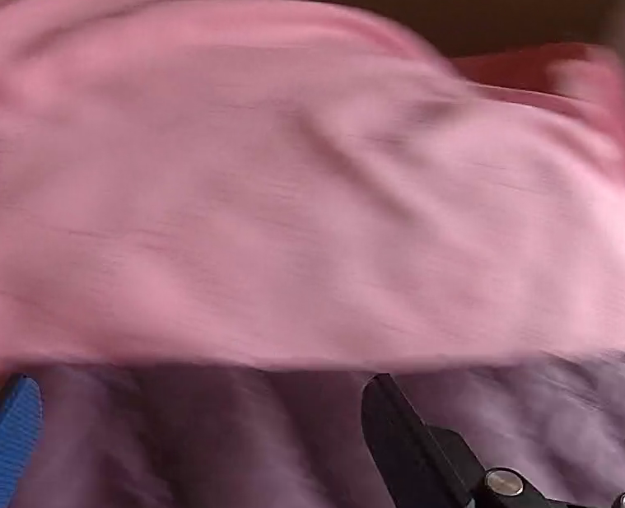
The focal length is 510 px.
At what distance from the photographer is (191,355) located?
23.3 centimetres

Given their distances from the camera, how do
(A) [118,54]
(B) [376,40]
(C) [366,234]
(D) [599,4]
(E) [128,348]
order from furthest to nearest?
(D) [599,4], (B) [376,40], (A) [118,54], (C) [366,234], (E) [128,348]

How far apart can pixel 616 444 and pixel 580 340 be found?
2.83 inches

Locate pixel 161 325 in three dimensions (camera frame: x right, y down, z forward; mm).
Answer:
(-72, 35, 239)

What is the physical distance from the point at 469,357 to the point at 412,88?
261mm

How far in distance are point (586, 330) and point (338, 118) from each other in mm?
236

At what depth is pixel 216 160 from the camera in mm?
323

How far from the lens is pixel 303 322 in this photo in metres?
0.262

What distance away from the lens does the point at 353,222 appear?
316 millimetres

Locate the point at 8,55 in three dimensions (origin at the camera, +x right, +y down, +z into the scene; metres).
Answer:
(-0.230, -0.159, 0.327)

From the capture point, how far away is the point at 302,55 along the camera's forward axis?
42.7 centimetres

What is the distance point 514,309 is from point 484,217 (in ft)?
0.247

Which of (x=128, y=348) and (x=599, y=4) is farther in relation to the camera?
(x=599, y=4)

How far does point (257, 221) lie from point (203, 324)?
7.7 cm

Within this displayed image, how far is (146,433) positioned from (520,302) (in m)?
0.233

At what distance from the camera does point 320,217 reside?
0.312 m

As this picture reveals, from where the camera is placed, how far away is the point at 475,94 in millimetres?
458

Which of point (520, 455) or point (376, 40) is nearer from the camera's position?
point (520, 455)

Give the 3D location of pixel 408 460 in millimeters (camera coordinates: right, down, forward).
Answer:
(21, 40, 95)

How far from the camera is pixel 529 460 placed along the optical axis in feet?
0.772

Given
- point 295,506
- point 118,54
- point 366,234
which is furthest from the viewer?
point 118,54

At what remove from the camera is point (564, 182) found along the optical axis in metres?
0.403
